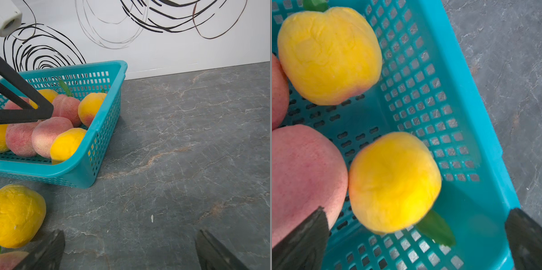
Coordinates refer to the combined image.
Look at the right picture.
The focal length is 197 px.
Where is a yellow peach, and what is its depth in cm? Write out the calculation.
Pixel: (394, 182)
Opposite edges: (351, 206), (441, 185)
Apparent size = √((441 - 351)² + (206 - 185)²) = 92 px
Real size ≈ 6.9 cm
Depth = focal length × real size / apparent size = 197 × 6.9 / 92 = 14.8 cm
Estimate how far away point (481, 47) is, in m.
0.293
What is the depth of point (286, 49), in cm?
13.5
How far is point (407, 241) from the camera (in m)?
0.166
